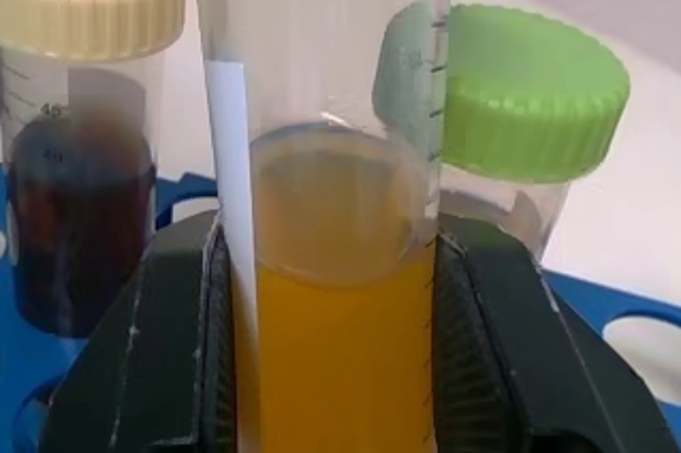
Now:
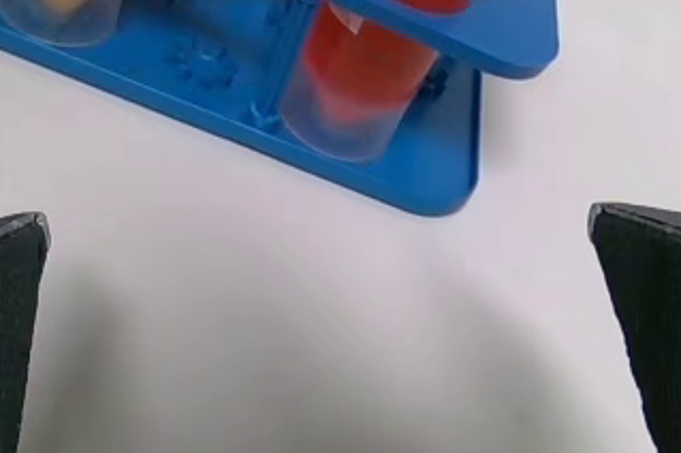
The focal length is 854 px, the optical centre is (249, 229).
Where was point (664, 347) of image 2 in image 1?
on the gripper
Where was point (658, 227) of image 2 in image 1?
on the gripper
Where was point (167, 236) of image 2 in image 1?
out of view
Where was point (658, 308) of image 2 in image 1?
on the gripper
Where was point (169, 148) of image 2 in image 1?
out of view
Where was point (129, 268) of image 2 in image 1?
out of view
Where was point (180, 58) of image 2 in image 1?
out of view
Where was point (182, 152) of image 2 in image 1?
out of view
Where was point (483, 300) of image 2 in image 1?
out of view
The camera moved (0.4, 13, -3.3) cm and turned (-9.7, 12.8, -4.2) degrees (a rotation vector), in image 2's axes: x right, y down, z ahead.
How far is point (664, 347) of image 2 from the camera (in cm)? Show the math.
Same point in image 1: it moves with the camera, so can't triangulate
Estimated depth ≈ 8.9 cm
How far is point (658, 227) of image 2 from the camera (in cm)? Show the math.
Same point in image 1: it moves with the camera, so can't triangulate
Estimated depth ≈ 8.9 cm
